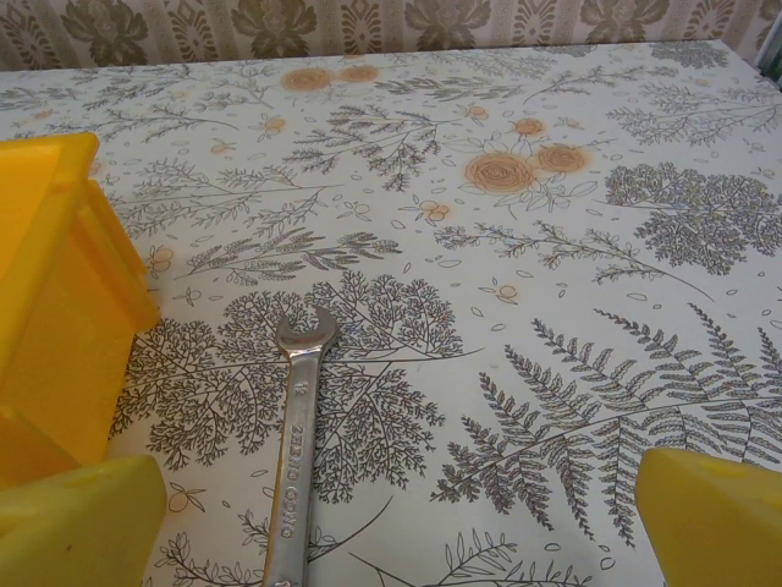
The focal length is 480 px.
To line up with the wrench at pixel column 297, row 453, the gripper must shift left.
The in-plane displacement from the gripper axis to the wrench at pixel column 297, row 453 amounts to 4 centimetres to the left and 5 centimetres down.
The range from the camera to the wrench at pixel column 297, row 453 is 17 centimetres.
